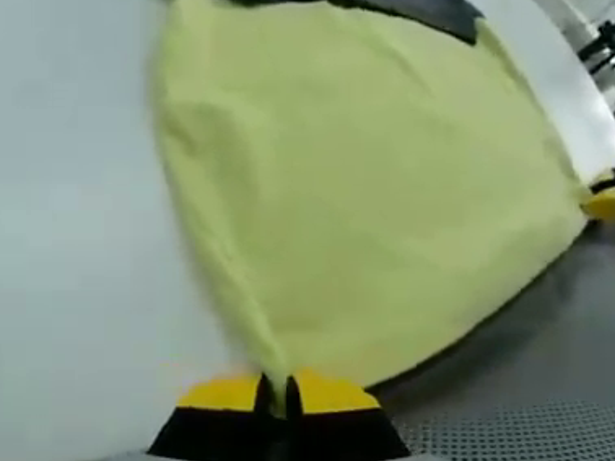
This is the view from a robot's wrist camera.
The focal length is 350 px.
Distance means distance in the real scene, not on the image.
Query: Measure how far the spot at pixel x=69, y=390 and the spot at pixel x=31, y=253 are from each other.
Result: Roughly 54 millimetres in a straight line.
Query: Measure how far the spot at pixel x=152, y=240 and the spot at pixel x=409, y=282 are from each other.
Result: Roughly 113 millimetres in a straight line.
Query: Measure how far the spot at pixel x=553, y=300 and the spot at pixel x=244, y=313 are from each other.
Result: Roughly 229 millimetres in a straight line.
Query: Taking the spot at pixel x=31, y=253 as the reference, how far behind it is the spot at pixel x=409, y=282 in depth?
Result: Roughly 54 millimetres farther from the camera.
Query: Which of these is closer to the viewer: the spot at pixel x=244, y=313 or the spot at pixel x=553, y=300?
Result: The spot at pixel x=244, y=313 is closest.
